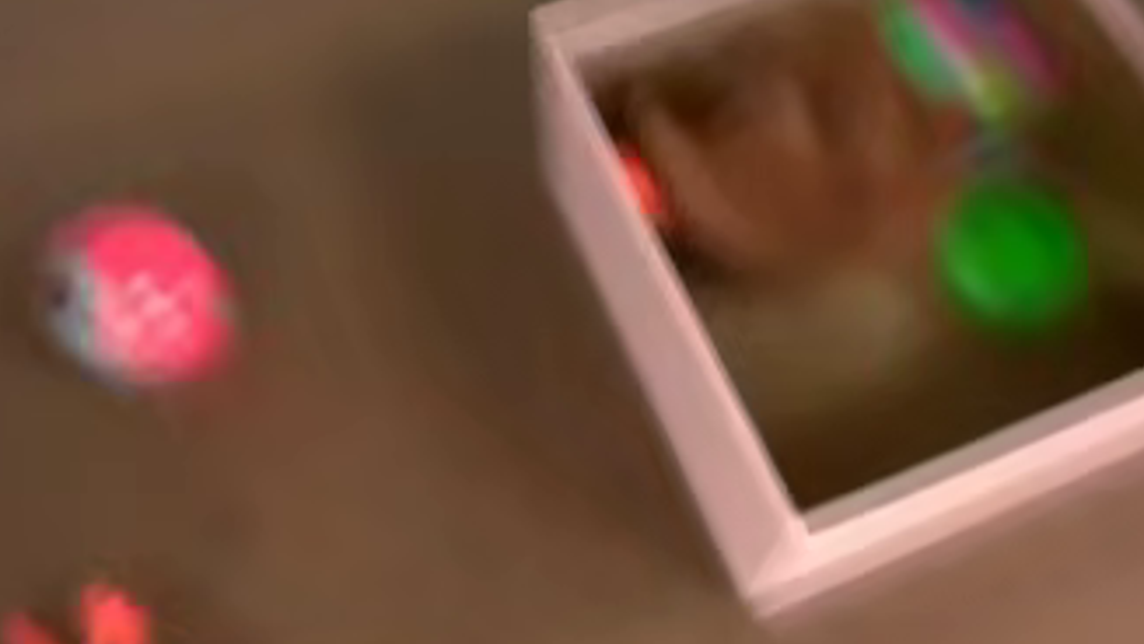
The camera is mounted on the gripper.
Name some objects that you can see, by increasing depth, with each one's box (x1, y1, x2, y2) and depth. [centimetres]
brown plush toy: [623, 7, 966, 280]; 36.7 cm
colorful toy: [49, 206, 234, 388]; 39.0 cm
green ball: [938, 178, 1088, 329]; 43.7 cm

